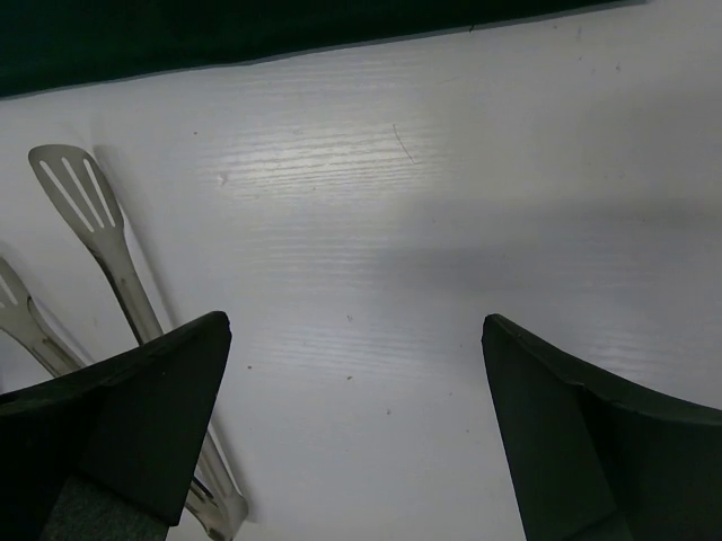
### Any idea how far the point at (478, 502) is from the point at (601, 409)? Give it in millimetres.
220 mm.

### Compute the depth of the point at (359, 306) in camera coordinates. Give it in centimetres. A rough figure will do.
25 cm.

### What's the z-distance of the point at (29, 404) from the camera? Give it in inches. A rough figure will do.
3 in.

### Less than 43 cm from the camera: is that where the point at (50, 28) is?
Yes.

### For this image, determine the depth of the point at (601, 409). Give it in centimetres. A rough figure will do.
7 cm.

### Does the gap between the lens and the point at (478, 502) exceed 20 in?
No.

